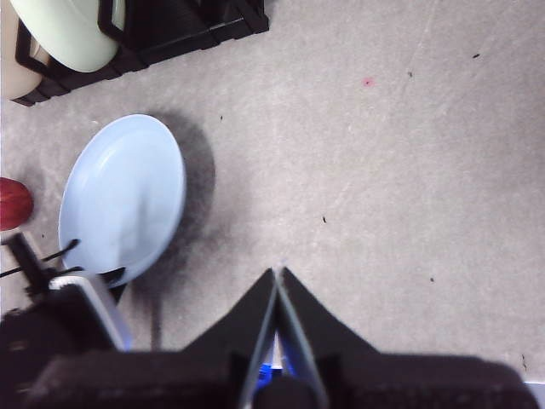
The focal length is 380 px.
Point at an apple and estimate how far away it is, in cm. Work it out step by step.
Pixel: (13, 204)
Edge pixels: (17, 181), (17, 227)
Apparent size = 227 − 181 = 46 px
True size ≈ 5.9 cm
Depth = focal length × true size ÷ apparent size = 380 × 5.9 ÷ 46 = 48.7 cm
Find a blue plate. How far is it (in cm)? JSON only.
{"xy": [123, 195], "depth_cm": 46.1}
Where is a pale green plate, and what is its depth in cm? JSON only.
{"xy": [64, 30], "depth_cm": 36.7}
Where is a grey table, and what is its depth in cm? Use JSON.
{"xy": [383, 169], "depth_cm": 33.4}
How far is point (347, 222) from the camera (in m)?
0.341
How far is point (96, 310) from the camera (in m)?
0.284
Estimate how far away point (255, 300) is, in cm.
10.3
